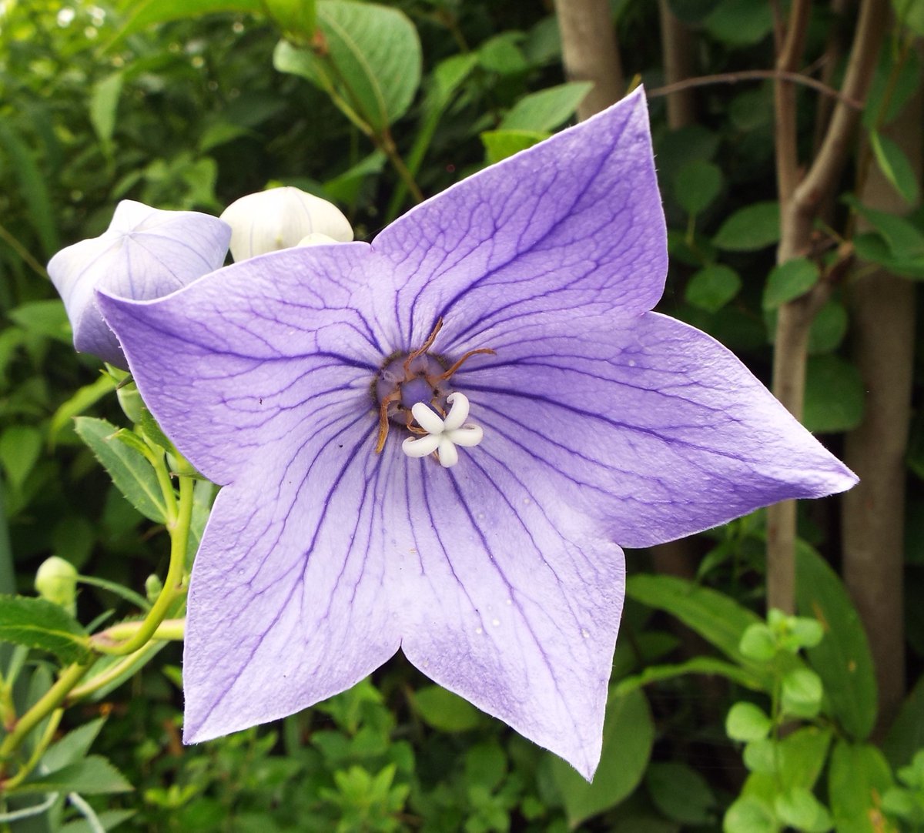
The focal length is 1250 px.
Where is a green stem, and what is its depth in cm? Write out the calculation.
Pixel: (169, 582)
Edges: (125, 654), (193, 482)
Span in pixels = sqrt((193 - 125)^2 + (654 - 482)^2) = 185 px
Physical span: about 1.8 cm
Depth = focal length * physical span / span in pixels = 1250 * 1.8 / 185 = 12.2 cm
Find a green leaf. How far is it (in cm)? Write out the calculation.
Pixel: (836, 643)
Edges: (805, 543), (865, 737)
Span in pixels = sqrt((865 - 805)^2 + (737 - 543)^2) = 203 px
Physical span: about 3.5 cm
Depth = focal length * physical span / span in pixels = 1250 * 3.5 / 203 = 21.6 cm
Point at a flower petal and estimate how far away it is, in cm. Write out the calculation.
Pixel: (642, 426)
Edges: (456, 373), (855, 481)
Span in pixels = sqrt((855 - 456)^2 + (481 - 373)^2) = 413 px
Physical span: about 4.0 cm
Depth = focal length * physical span / span in pixels = 1250 * 4.0 / 413 = 12.1 cm
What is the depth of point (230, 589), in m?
0.11
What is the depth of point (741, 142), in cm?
23.6
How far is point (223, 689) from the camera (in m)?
0.11
